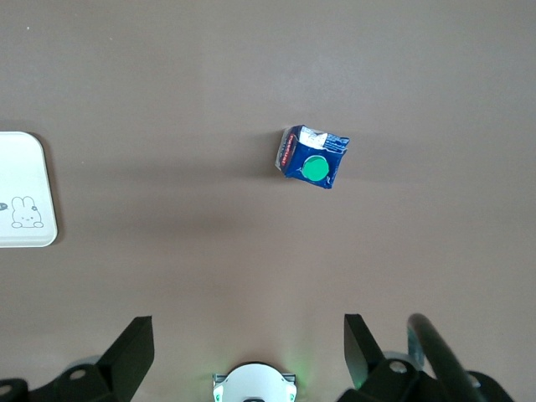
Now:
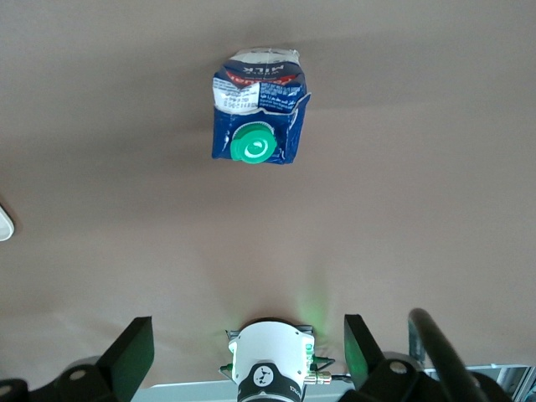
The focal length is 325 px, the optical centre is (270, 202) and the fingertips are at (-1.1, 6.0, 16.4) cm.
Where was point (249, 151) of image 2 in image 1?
[312, 172]
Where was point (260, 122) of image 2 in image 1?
[321, 156]
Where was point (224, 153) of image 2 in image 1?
[296, 171]
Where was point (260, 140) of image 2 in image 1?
[320, 166]
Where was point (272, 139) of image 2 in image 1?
[327, 168]
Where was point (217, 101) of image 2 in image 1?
[301, 139]
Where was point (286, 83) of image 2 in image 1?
[341, 136]
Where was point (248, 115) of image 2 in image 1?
[318, 149]
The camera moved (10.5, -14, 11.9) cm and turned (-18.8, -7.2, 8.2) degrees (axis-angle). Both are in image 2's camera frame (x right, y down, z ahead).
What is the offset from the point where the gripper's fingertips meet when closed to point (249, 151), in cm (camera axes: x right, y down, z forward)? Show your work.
Match in image 1: (312, 172)
Lens distortion: small
Without the rotation = (312, 172) rotated by (18.8, 7.2, -8.2) degrees = (347, 45)
Parallax in y = 45 - 151 = -106 px
Pixels from centre = 45 - 202 = -157 px
Depth = (focal length * move down - pixels from centre * move ahead) / parallax = (325 * (-14) - (-157) * 11.9) / (-106) = (-4550 - (-1868.3)) / (-106) = -2681.7 / (-106) = 25.3 cm
Right of the camera = (x - centre x) * depth / focal length = (249 - 270) * 25.3 / 325 = -1.6 cm
Down from the camera = (y - centre y) * depth / focal length = (151 - 202) * 25.3 / 325 = -4.0 cm
From the fingertips = (right, down, depth) - fingertips = (-1.6, -4.0, 25.3) - (-1.1, 6.0, 16.4) = (-0.5, -10.0, 8.9) cm
Is that point where the fingertips would close? no
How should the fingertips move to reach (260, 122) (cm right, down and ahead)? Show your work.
Match in image 1: (321, 156)
Lens distortion: small
Without the rotation = (321, 156) rotated by (18.8, 7.2, -8.2) degrees = (356, 23)
Parallax in y = 23 - 122 = -99 px
Pixels from centre = 23 - 202 = -179 px
Depth = (focal length * move down - pixels from centre * move ahead) / parallax = (325 * (-14) - (-179) * 11.9) / (-99) = (-4550 - (-2130.1)) / (-99) = -2419.9 / (-99) = 24.4 cm
Right of the camera = (x - centre x) * depth / focal length = (260 - 270) * 24.4 / 325 = -0.8 cm
Down from the camera = (y - centre y) * depth / focal length = (122 - 202) * 24.4 / 325 = -6.0 cm
From the fingertips = (right, down, depth) - fingertips = (-0.8, -6.0, 24.4) - (-1.1, 6.0, 16.4) = (0.3, -12.0, 8.0) cm
Is that point where the fingertips would close? no
